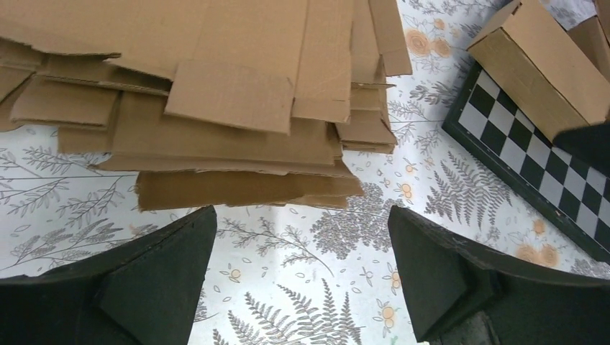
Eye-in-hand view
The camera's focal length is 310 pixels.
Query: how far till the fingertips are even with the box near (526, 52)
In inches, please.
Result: 10.2 in
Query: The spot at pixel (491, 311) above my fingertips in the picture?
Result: no
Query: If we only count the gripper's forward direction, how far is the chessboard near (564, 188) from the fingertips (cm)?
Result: 16.7 cm
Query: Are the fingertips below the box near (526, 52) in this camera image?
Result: yes
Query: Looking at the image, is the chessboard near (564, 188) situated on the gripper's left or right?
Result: right
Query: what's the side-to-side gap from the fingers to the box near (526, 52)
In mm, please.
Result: right 259 mm
